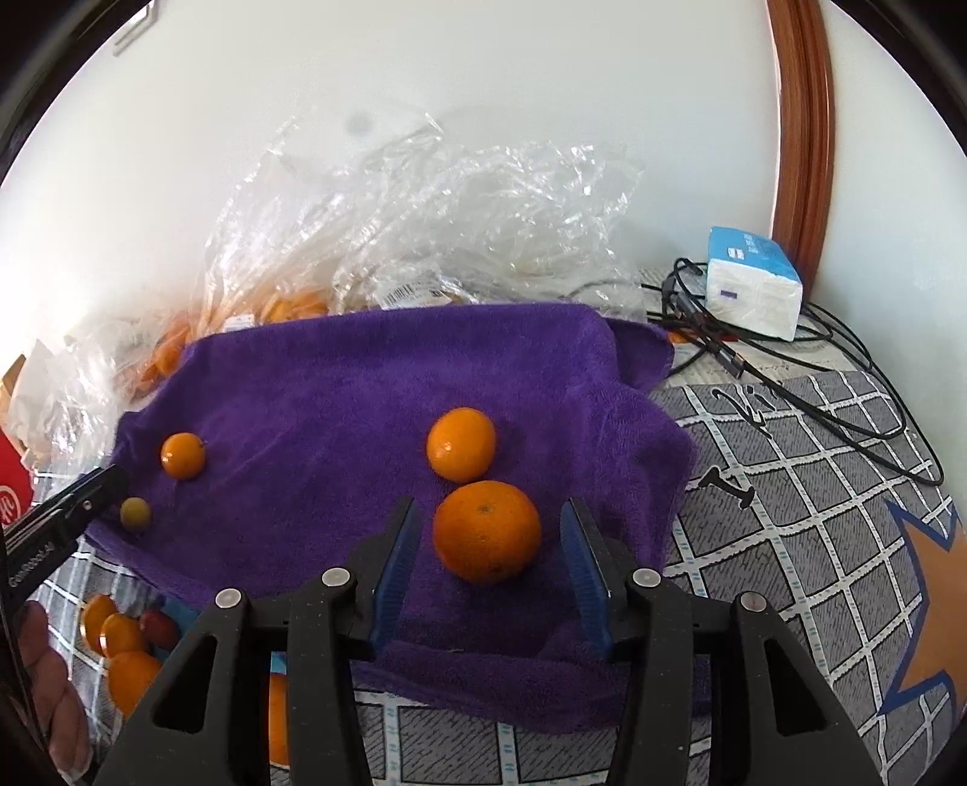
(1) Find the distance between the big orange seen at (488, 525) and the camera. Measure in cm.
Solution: 12.8 centimeters or so.
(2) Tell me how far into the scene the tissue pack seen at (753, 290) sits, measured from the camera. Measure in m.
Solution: Close to 0.237 meters.
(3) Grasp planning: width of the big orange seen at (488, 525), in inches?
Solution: roughly 1.6 inches
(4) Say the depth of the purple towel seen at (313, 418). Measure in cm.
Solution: About 21.8 centimeters.
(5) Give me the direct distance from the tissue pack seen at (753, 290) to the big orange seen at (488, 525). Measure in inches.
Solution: About 11.0 inches.
